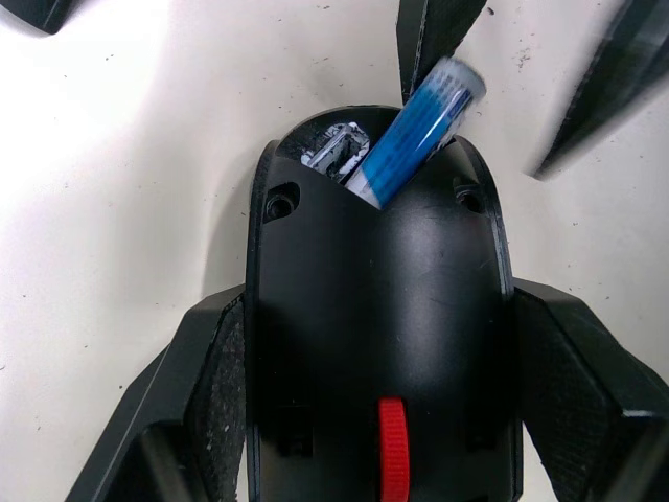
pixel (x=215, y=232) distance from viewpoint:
116mm
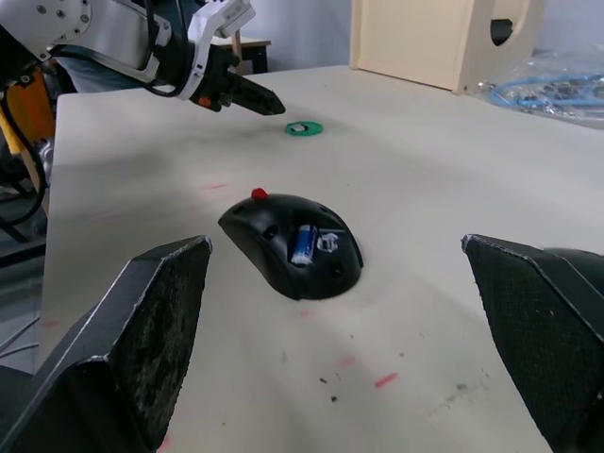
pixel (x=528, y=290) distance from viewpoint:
74mm
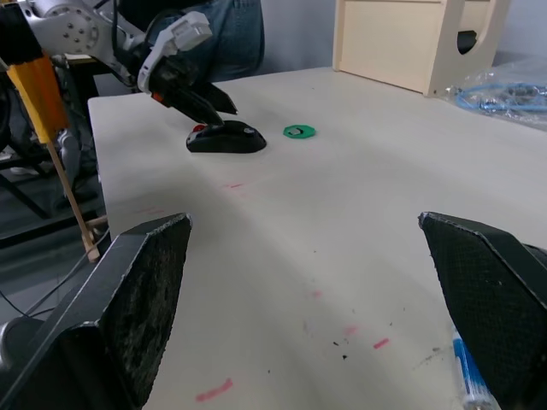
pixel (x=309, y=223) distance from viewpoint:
301mm
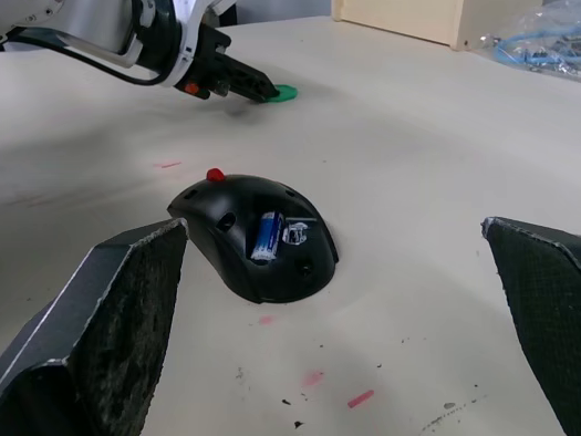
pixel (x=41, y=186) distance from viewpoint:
302mm
